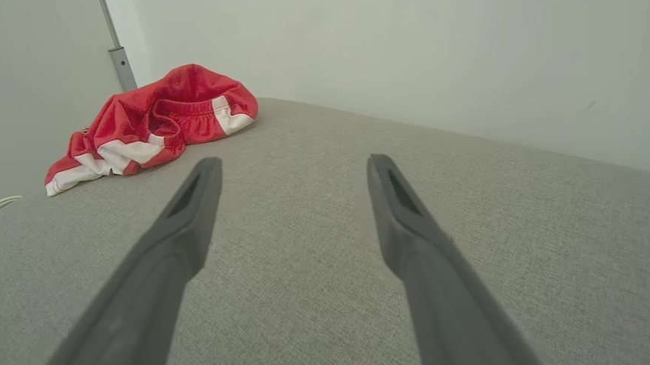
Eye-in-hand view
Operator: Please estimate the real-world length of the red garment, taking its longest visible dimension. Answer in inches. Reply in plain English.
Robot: Best guess, 9.6 in.
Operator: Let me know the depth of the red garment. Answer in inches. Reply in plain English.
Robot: It's 18.1 in away.
